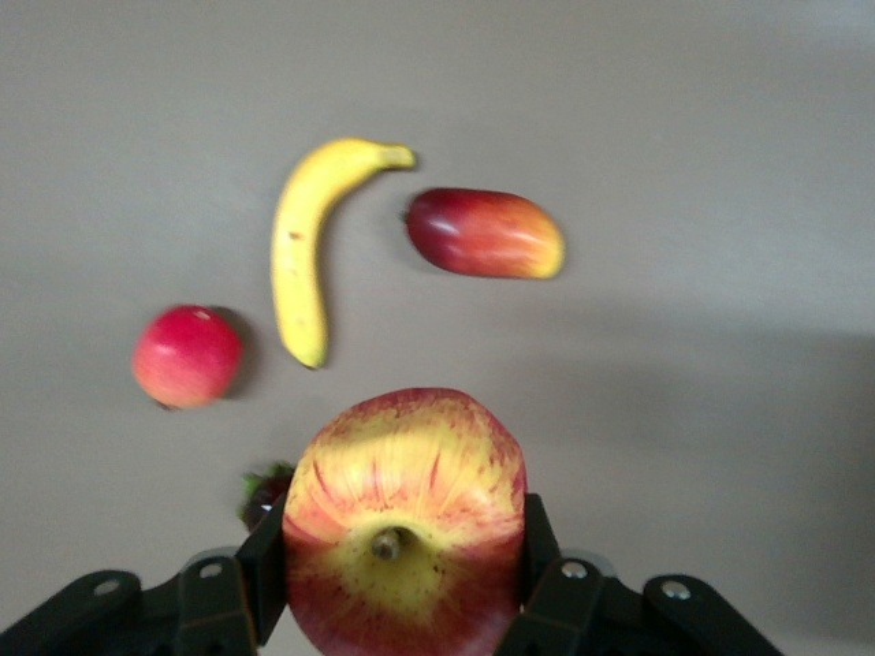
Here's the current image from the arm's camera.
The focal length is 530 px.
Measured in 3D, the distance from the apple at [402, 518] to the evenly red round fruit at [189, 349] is 32.2cm.
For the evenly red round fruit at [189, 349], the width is 7.9cm.
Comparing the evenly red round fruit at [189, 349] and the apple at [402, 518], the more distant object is the evenly red round fruit.
